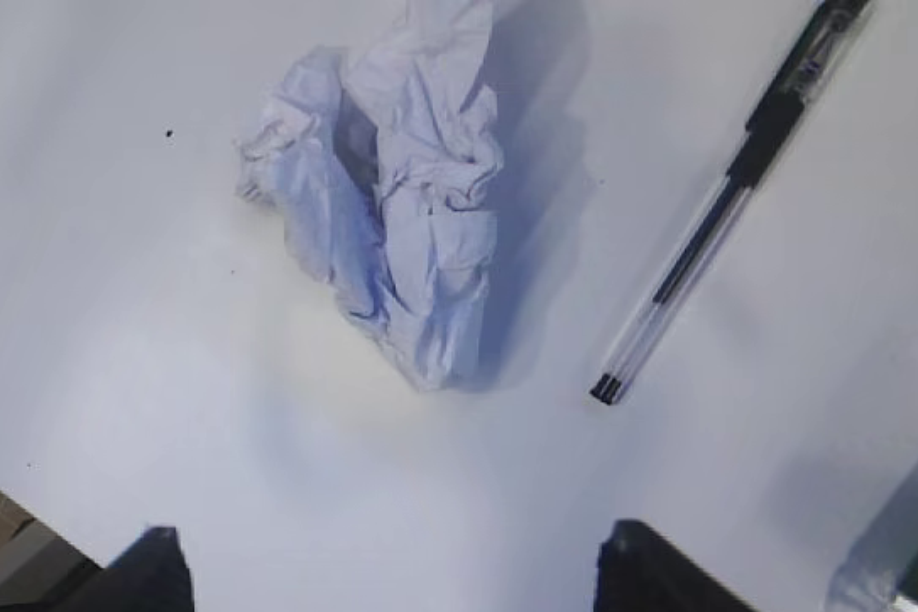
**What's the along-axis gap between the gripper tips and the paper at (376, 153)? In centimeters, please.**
18.7 centimeters

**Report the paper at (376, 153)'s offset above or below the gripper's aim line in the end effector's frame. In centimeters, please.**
2.5 centimeters up

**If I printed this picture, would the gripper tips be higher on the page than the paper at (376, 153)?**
No

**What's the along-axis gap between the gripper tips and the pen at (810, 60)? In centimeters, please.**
17.7 centimeters

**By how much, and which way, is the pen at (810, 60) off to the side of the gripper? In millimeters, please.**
137 millimeters to the right

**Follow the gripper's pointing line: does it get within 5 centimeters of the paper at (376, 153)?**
Yes

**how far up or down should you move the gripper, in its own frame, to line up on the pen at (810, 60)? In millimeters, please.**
54 millimeters up

